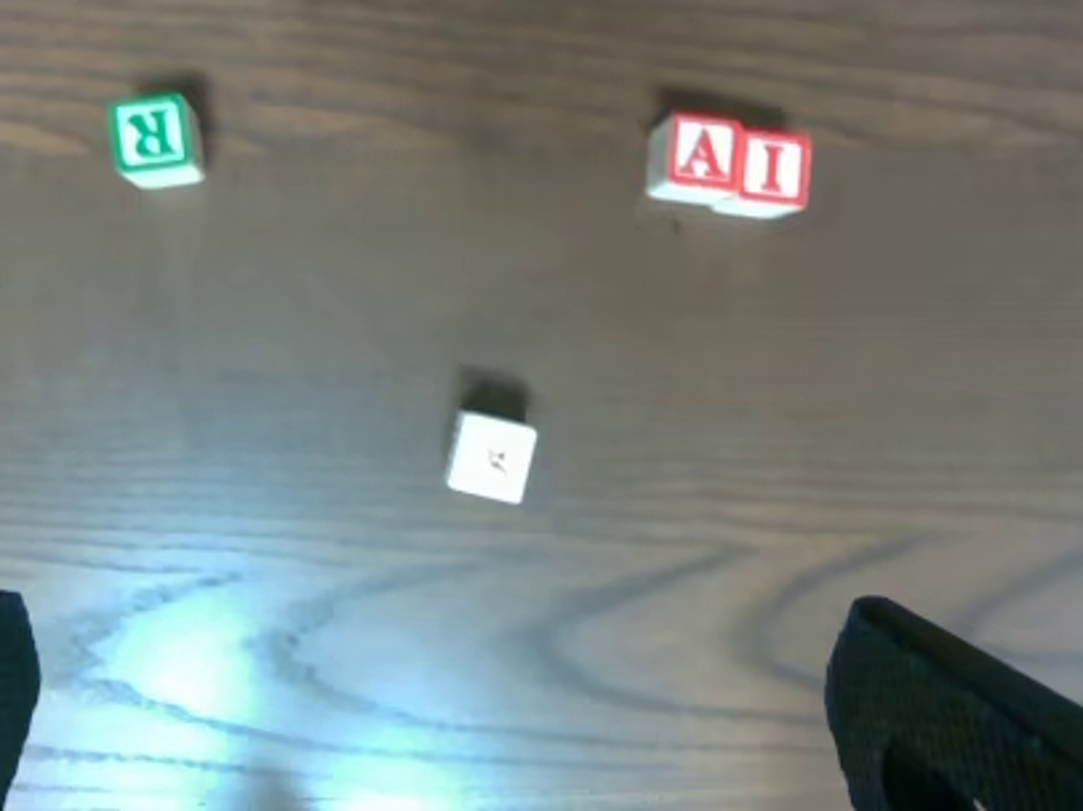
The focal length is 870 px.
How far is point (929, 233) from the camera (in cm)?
39.4
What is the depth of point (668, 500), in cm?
38.4
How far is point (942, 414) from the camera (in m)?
0.393
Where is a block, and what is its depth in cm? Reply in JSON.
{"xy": [156, 129], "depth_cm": 34.3}
